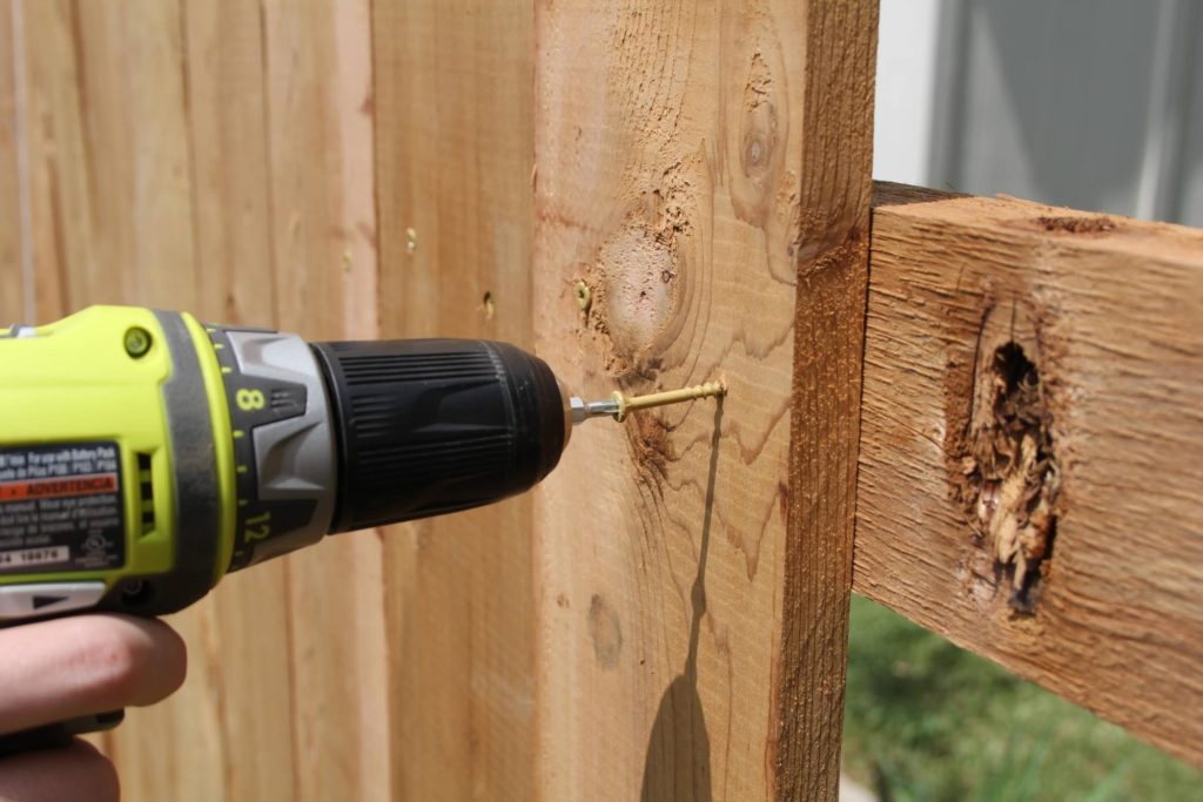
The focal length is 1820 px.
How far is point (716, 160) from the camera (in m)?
0.423
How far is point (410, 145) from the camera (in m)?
0.568
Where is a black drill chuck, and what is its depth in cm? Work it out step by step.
Pixel: (438, 426)
Opposite edges: (337, 438), (565, 411)
Span in the image = √((565 - 337)² + (438 - 411)²) = 230 px
Actual span ≈ 5.6 cm
Distance = focal length · actual span / span in the image = 1820 · 5.6 / 230 = 44.3 cm
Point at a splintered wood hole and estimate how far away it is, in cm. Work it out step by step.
Pixel: (1013, 478)
Opposite edges: (1008, 343), (1017, 612)
Span in the image = √((1017 - 1008)² + (612 - 343)²) = 269 px
Actual span ≈ 5.7 cm
Distance = focal length · actual span / span in the image = 1820 · 5.7 / 269 = 38.6 cm
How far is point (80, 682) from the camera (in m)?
0.441
